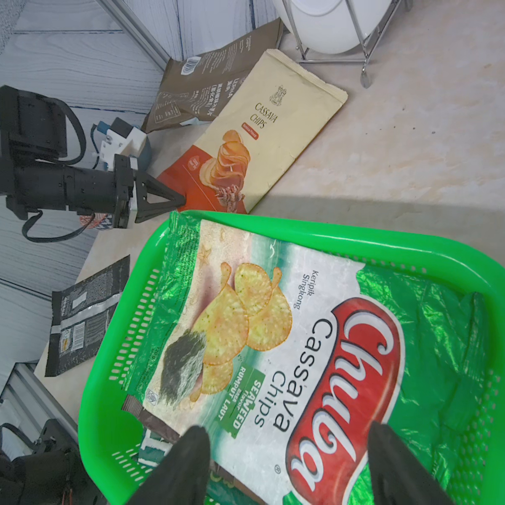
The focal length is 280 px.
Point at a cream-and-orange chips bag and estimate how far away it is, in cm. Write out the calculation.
Pixel: (284, 104)
Opposite edges: (186, 201), (301, 67)
Size in pixels = sqrt((301 - 186)**2 + (201 - 67)**2) = 177 px
Physical size ~ 25.8 cm
Depth = focal length * physical size / size in pixels = 280 * 25.8 / 177 = 40.8 cm
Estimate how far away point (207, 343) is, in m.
0.268
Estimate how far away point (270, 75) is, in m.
0.440
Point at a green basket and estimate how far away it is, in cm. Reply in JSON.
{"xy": [495, 476], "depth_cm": 14.4}
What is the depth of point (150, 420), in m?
0.273
